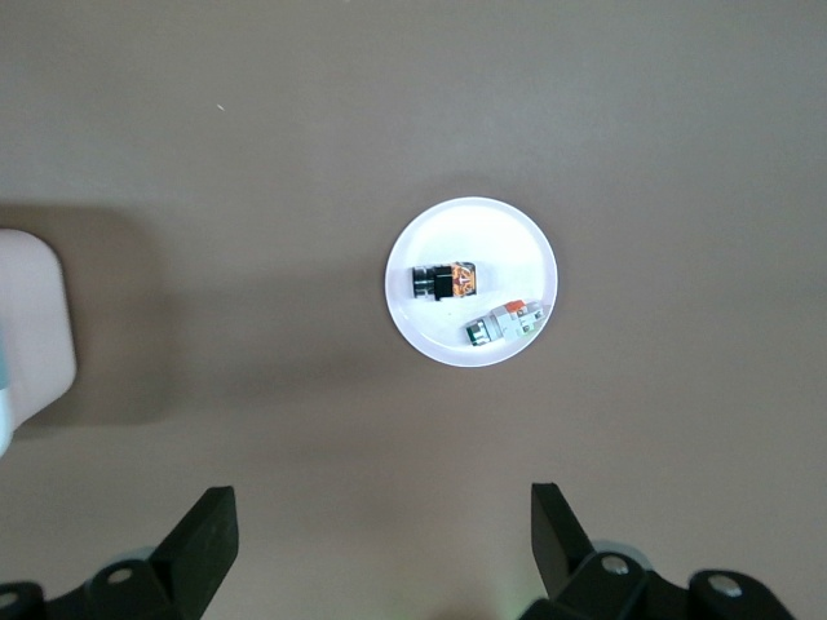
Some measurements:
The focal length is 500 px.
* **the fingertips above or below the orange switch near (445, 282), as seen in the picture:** Below.
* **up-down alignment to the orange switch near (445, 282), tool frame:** Up 0.048 m.
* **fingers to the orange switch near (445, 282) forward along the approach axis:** 0.375 m.
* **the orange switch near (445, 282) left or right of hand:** Right.
